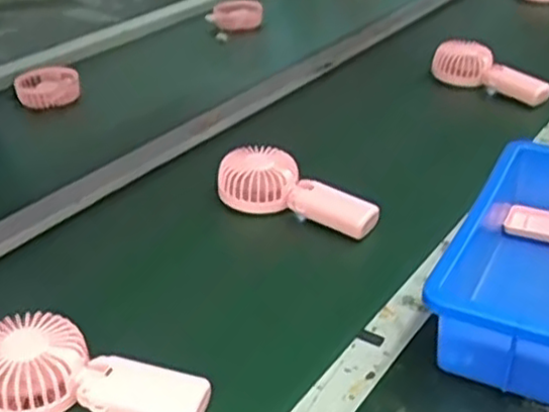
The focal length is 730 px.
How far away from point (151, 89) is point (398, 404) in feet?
2.92

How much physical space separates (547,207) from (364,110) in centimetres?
59.7

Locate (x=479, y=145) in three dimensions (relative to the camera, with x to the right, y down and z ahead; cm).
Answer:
(34.7, -10.2, 122.0)

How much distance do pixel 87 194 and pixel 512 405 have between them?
0.50 meters

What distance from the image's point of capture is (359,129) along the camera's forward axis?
1325mm

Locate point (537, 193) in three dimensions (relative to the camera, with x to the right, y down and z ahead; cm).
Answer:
(26.6, -1.3, 72.9)

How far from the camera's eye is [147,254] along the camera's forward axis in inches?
32.92

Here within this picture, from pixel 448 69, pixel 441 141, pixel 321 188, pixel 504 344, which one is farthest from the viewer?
pixel 441 141

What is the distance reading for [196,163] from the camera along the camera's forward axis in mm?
818

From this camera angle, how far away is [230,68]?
1359mm

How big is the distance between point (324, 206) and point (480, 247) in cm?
17.2

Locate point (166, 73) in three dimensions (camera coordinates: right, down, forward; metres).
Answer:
(-0.194, -0.237, 1.308)

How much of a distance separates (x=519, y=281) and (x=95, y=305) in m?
0.47

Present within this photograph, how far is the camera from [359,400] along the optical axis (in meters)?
0.54

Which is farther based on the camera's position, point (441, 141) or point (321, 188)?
point (441, 141)

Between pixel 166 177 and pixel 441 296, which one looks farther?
pixel 166 177

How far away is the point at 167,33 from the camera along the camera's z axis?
1296mm

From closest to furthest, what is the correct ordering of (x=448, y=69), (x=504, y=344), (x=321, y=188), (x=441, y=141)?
(x=504, y=344)
(x=321, y=188)
(x=448, y=69)
(x=441, y=141)

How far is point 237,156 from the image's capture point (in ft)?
2.65

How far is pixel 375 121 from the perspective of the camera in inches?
51.25

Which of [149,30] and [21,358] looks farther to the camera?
[149,30]

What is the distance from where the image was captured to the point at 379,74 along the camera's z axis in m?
1.23

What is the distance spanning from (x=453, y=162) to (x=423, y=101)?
132 millimetres
